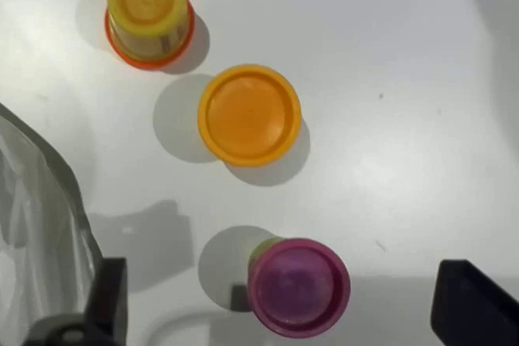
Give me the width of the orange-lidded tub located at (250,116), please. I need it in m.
0.050 m

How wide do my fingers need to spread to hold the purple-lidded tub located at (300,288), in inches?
1.9 in

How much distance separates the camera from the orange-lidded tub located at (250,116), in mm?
282 mm

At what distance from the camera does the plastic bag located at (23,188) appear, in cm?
28.0 cm

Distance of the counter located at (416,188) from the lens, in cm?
33.8 cm

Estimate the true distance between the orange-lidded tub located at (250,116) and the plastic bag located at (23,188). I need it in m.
0.117 m

